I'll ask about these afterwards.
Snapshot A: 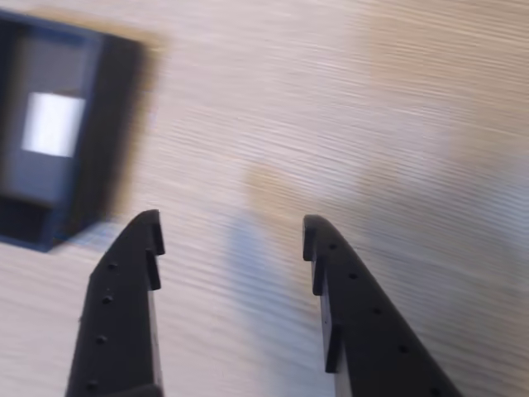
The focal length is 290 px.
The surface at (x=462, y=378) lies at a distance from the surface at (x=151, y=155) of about 22 cm.
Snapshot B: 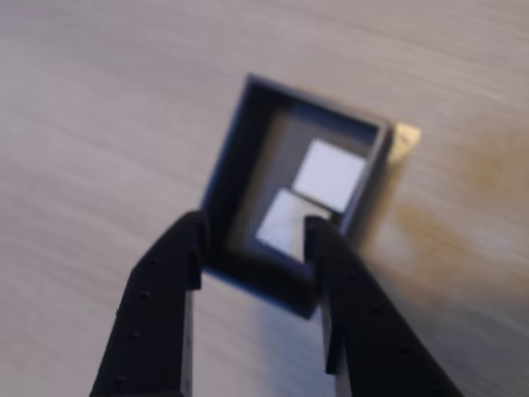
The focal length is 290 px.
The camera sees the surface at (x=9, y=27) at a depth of 16 cm.
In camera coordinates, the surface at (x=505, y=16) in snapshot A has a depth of 14 cm.
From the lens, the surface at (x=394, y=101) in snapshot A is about 15 cm away.
